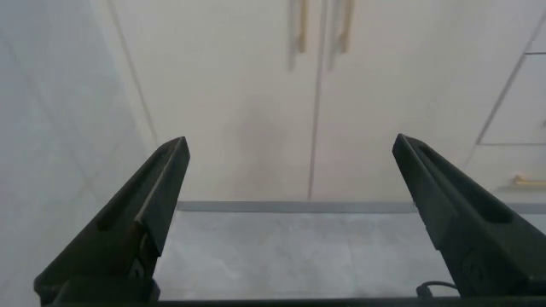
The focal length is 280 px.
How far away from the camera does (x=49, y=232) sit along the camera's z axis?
44.4 centimetres

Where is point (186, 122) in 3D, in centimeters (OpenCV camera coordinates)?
(-19.4, -8.0, 64.2)

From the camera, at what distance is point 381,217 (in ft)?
2.934

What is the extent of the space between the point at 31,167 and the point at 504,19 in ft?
2.778

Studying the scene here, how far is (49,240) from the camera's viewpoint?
1.467ft

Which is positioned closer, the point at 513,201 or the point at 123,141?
the point at 123,141

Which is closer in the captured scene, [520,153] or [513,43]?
[513,43]

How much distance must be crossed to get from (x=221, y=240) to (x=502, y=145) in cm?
79.9

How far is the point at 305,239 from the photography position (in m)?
0.843

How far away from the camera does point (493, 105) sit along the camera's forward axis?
0.613 metres

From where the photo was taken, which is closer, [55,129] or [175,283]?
[55,129]

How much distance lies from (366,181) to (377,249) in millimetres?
219

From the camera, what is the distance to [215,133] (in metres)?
0.662

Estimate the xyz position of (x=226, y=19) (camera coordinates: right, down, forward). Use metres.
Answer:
(-0.080, -0.254, 0.509)

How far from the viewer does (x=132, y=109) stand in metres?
0.623

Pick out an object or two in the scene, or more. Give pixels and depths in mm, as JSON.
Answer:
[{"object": "grey tiled floor", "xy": [290, 247], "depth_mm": 822}]

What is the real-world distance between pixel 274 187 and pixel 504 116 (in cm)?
57.8

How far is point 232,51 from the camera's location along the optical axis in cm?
54.6
